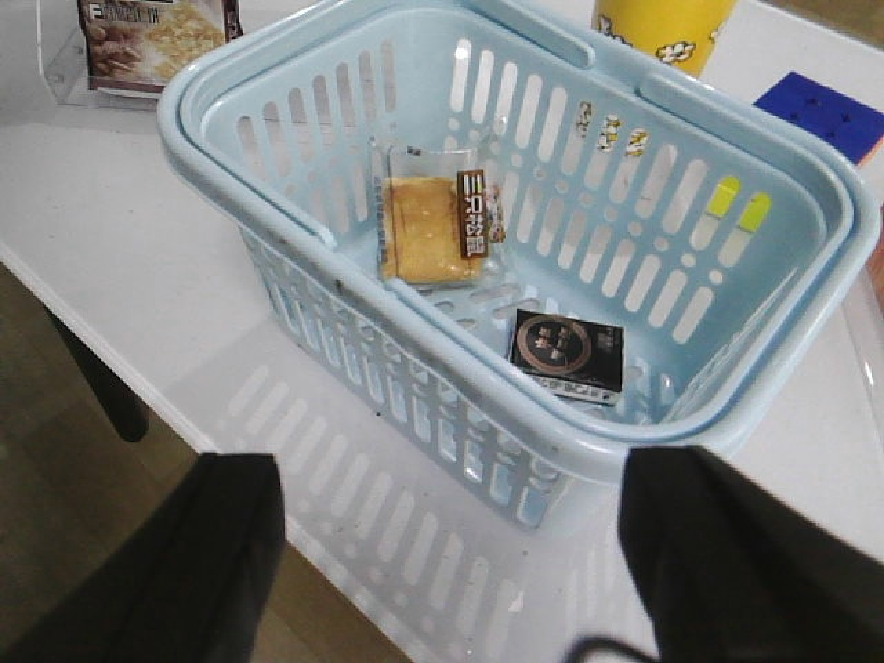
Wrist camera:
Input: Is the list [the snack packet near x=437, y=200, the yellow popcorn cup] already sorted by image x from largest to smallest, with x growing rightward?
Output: no
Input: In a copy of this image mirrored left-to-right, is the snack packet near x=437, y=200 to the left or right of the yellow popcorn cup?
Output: right
